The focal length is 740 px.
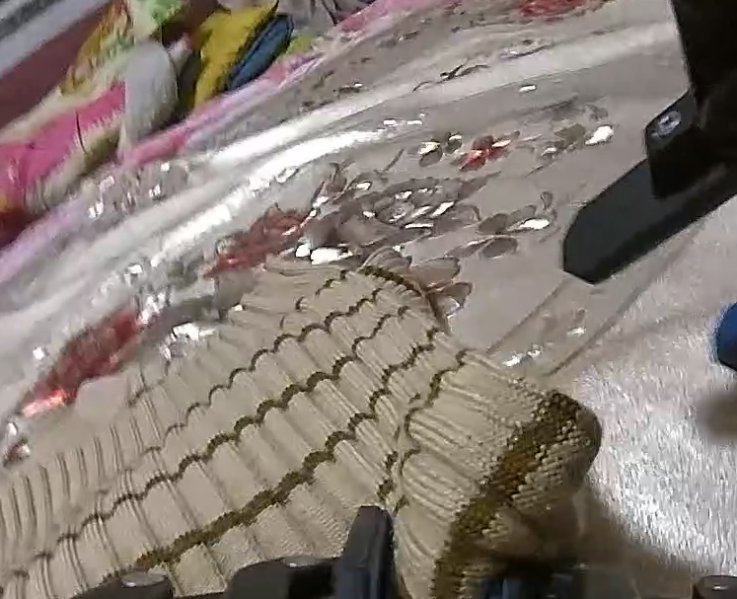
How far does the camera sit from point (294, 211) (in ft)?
1.63

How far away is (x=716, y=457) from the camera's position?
0.553 feet

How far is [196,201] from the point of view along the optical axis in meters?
0.60

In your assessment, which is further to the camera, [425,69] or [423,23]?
[423,23]

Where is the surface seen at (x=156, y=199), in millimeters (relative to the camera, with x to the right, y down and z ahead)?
(-199, -95, 670)

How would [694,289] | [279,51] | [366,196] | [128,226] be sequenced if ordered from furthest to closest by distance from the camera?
[279,51]
[128,226]
[366,196]
[694,289]

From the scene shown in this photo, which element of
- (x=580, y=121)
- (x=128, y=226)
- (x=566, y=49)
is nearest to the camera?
(x=580, y=121)

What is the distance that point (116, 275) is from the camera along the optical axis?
1.839 ft

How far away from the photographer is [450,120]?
51.2 cm

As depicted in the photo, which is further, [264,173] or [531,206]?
[264,173]

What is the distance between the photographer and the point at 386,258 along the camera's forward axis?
1.188ft

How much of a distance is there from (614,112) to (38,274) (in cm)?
57.3

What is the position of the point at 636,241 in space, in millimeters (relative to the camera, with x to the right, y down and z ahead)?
(51, -12, 135)

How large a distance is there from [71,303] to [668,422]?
505 millimetres

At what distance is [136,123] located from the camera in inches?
60.73

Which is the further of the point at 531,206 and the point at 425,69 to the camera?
the point at 425,69

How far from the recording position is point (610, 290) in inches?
9.74

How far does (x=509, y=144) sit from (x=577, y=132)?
4.8 cm

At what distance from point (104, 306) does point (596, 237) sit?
0.45 meters

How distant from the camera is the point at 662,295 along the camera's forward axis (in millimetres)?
230

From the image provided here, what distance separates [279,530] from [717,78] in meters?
0.14

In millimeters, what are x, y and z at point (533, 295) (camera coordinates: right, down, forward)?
(61, -2, 271)

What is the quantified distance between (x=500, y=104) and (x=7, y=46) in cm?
193.9
